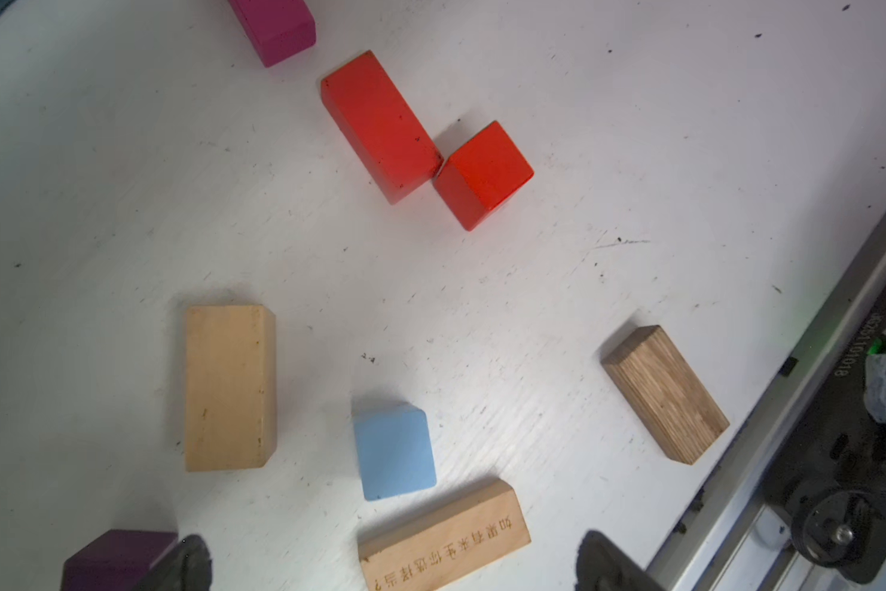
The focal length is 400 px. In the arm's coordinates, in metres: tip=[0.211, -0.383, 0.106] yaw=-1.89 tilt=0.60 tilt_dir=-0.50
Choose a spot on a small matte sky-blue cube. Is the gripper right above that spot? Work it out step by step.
Small matte sky-blue cube: pixel (392, 435)
Spot straight below the gripper: (376, 483)
Offset right in the picture ≈ 0.006 m
Offset up in the picture ≈ 0.018 m
Picture right, in the arm's axes = (cos(yaw), sin(yaw)) = (cos(-1.89), sin(-1.89)) = (-0.314, -0.949)
Picture up, in the arm's axes = (-sin(yaw), cos(yaw)) = (0.949, -0.314)
Move = offset right × picture right + offset up × picture up = 0.006 × (-0.314, -0.949) + 0.018 × (0.949, -0.314) = (0.015, -0.011) m
Goal = tip + move = (0.211, -0.383) + (0.015, -0.011) = (0.226, -0.394) m
Distance to move = √(0.015² + (-0.011)²) = 0.019 m
Lined up (within 0.02 m)? 0.019 < 0.02, so yes
